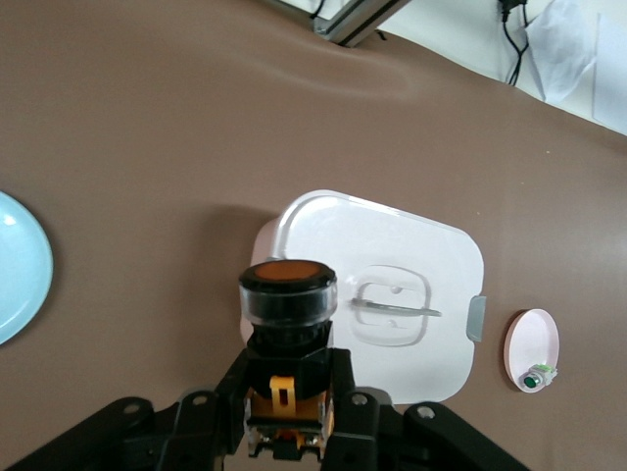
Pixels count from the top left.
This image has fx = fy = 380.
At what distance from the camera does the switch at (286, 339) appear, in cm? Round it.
12

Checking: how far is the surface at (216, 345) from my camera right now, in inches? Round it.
20

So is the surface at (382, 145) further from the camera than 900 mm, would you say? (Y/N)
N

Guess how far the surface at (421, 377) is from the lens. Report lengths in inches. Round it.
19

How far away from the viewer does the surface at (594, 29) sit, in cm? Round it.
97

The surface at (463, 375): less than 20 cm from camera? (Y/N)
N

